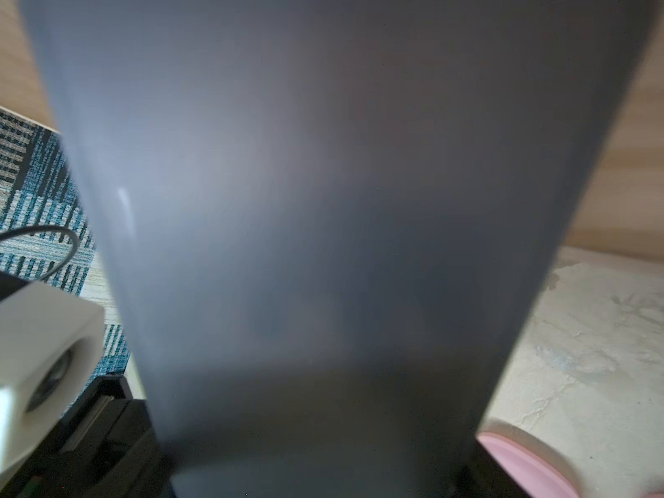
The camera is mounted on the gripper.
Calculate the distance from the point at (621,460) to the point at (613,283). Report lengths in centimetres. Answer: approximately 11.4 cm
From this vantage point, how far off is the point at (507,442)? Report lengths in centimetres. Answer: approximately 24.1 cm
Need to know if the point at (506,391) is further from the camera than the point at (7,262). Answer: no
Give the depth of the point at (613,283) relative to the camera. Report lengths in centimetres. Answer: approximately 23.2 cm
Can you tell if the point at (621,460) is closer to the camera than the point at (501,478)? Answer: no
